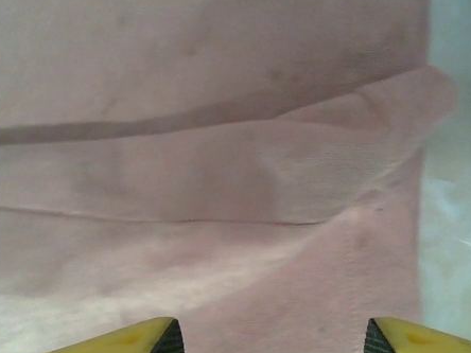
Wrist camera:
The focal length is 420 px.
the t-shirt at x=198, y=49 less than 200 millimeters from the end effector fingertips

Yes

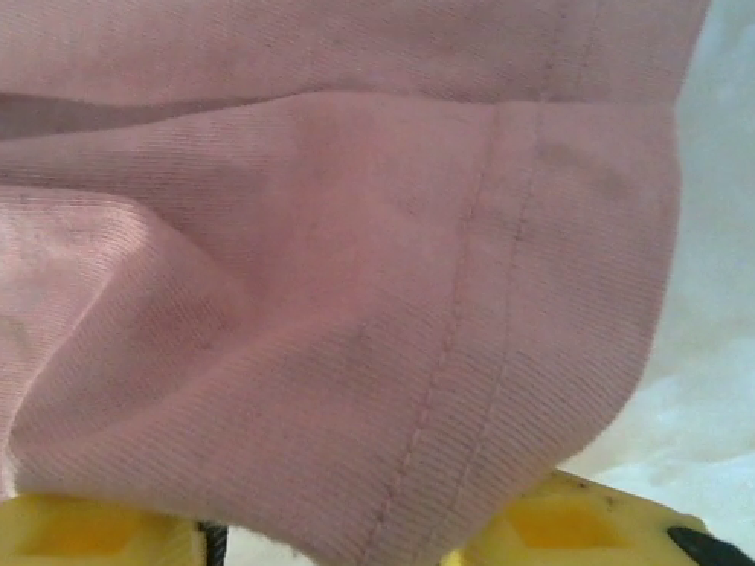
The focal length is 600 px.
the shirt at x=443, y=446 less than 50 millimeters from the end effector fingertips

Yes

